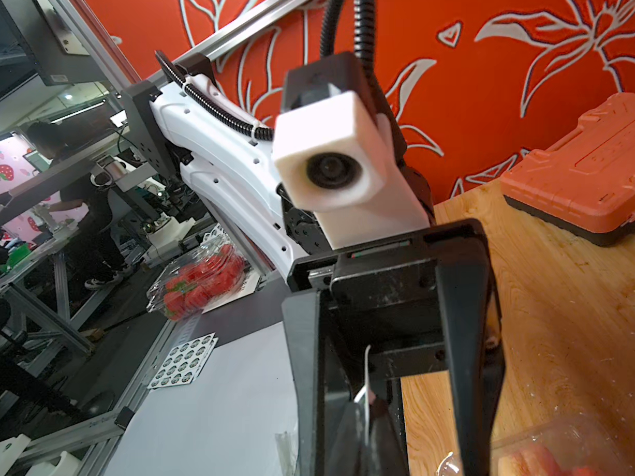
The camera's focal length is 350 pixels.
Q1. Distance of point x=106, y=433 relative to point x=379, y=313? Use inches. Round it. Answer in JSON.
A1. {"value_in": 27}

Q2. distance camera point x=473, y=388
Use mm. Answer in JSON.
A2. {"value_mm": 116}

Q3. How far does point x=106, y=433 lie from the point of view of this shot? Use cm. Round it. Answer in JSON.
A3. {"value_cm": 68}

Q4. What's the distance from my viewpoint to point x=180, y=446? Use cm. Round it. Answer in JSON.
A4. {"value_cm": 56}

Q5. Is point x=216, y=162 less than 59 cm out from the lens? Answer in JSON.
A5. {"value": true}

